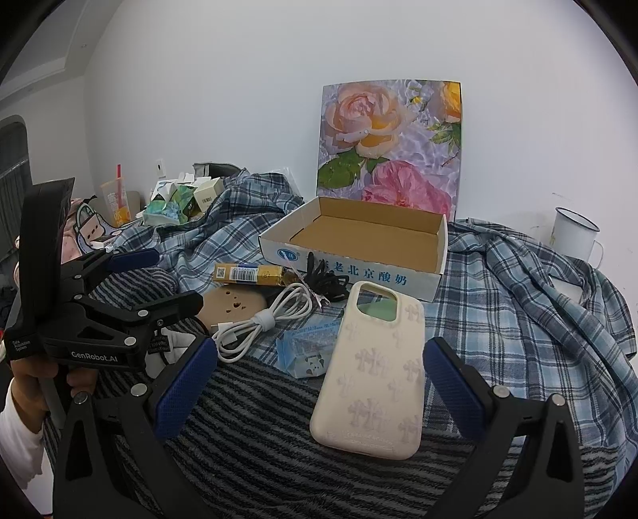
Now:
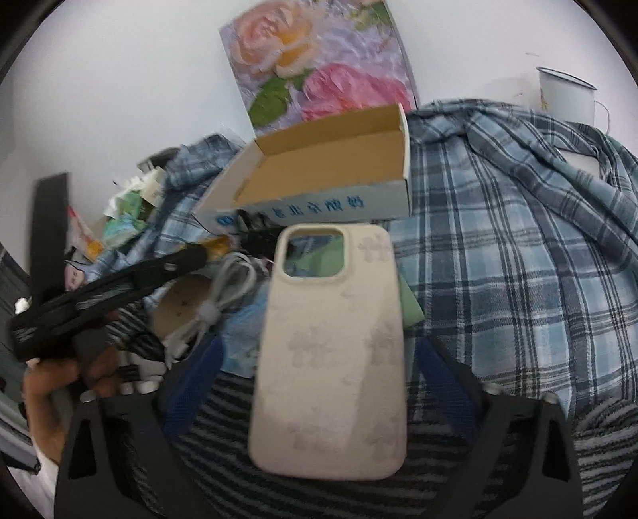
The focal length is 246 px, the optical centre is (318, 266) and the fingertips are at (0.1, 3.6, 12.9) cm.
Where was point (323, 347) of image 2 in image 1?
[378, 362]
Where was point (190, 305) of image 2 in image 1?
[242, 308]
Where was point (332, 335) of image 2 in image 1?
[384, 357]
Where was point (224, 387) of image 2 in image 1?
[275, 380]
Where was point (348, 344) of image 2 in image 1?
[393, 365]
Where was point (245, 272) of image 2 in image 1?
[302, 301]
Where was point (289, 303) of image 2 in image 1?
[358, 329]
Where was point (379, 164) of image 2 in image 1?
[416, 258]
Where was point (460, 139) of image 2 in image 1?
[480, 256]
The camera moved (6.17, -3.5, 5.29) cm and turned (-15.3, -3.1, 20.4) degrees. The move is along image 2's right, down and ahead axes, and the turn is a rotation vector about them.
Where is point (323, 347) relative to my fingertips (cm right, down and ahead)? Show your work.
Same point in image 1: (378, 362)
Lens distortion: too large to triangulate
Depth ≈ 11.3 cm
Right of the camera ≈ 0.3 cm
Down from the camera ≈ 3.9 cm
From the fingertips = (right, down, depth) − fingertips = (0.3, 3.9, 11.3) − (0.1, 3.6, 12.9) = (0.2, 0.3, -1.6) cm
Between the fingers? yes
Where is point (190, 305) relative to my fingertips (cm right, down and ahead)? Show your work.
Same point in image 1: (242, 308)
Lens distortion: too large to triangulate
Depth ≈ 20.1 cm
Right of the camera ≈ -11.7 cm
Down from the camera ≈ 3.6 cm
From the fingertips = (right, down, depth) − fingertips = (-11.7, 3.6, 20.1) − (0.1, 3.6, 12.9) = (-11.8, 0.0, 7.2) cm
Between the fingers? no
